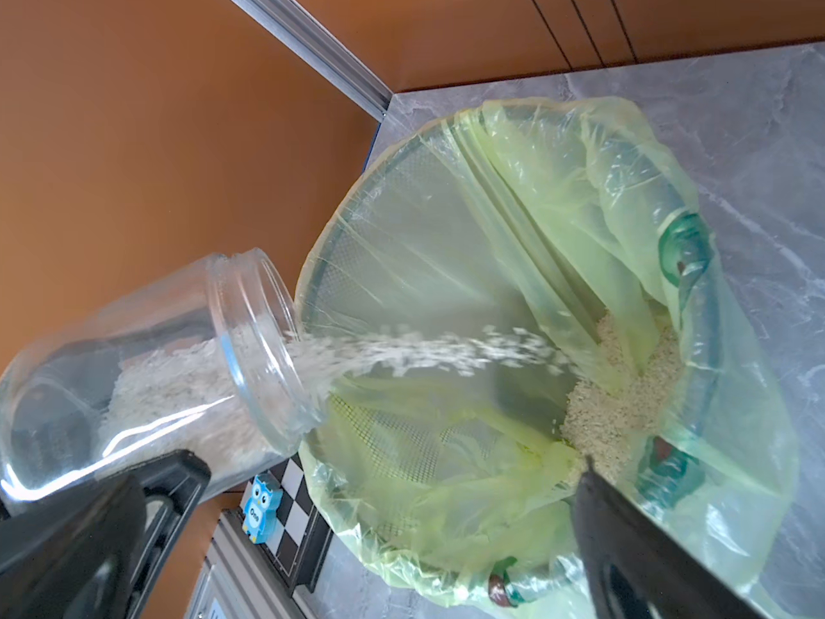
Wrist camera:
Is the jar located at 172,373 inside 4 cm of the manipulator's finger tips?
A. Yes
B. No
B
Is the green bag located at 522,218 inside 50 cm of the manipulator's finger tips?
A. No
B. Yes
B
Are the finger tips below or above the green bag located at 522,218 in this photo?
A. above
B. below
B
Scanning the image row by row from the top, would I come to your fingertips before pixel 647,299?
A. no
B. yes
A
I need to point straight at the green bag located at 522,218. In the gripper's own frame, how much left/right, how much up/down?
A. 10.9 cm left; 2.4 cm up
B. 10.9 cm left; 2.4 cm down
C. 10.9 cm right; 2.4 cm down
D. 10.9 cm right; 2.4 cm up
C
